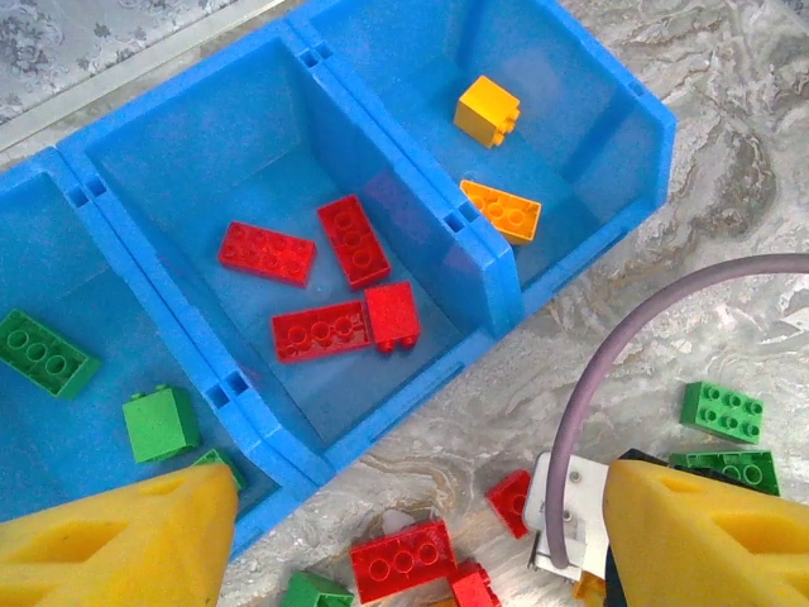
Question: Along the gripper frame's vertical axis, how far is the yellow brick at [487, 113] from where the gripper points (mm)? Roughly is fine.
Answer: up 40

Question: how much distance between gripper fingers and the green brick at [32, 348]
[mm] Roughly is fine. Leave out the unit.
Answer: 344

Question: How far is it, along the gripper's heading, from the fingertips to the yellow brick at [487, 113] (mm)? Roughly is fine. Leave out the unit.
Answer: 346

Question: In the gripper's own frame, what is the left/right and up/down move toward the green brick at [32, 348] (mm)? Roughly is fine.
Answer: left 255 and down 95

